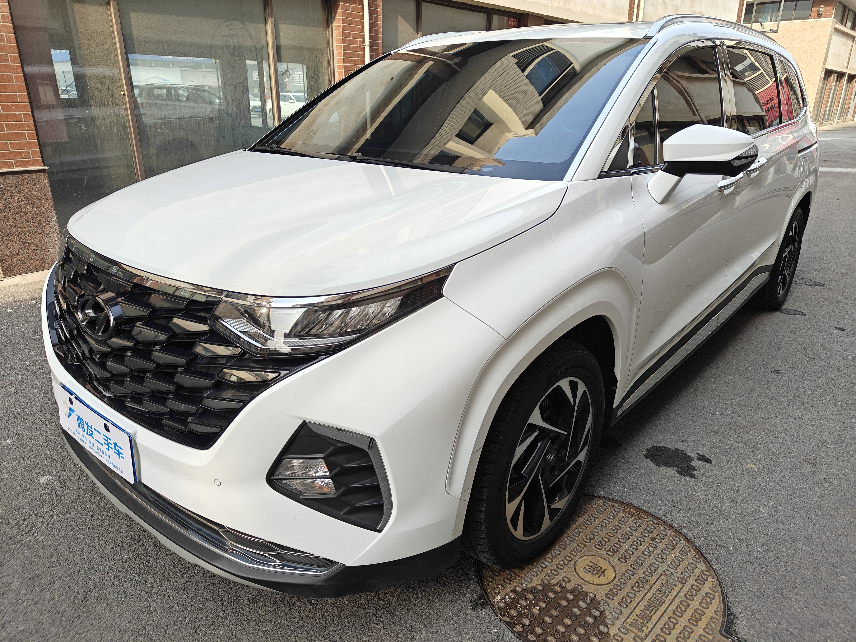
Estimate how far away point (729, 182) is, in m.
2.370
